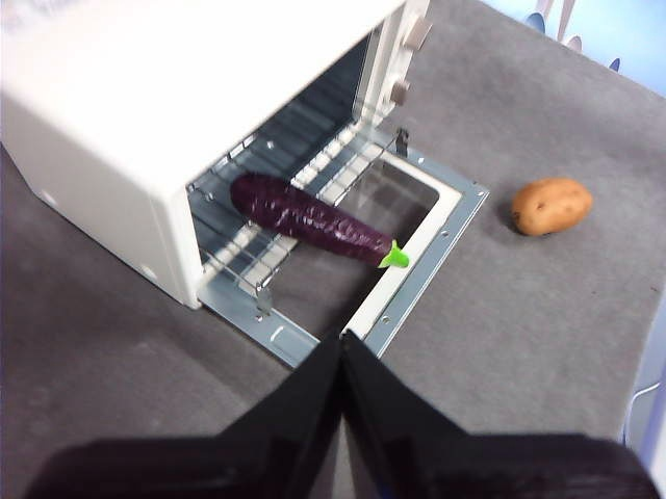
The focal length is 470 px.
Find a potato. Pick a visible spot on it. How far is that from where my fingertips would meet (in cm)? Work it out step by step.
Where the fingertips would meet: pixel (344, 363), depth ≈ 12.3 cm
Potato: pixel (549, 205), depth ≈ 52.0 cm
Forward = object depth − fingertip depth = 52.0 − 12.3 = 39.7 cm
Right of the fingertips ≈ 22.8 cm
Down from the fingertips ≈ -7.9 cm
Straight-line distance = √(forward² + right² + down²) = √(39.7² + 22.8² + (-7.9)²) = 46.5 cm
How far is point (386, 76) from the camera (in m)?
0.503
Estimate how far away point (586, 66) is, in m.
0.750
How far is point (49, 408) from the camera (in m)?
0.390
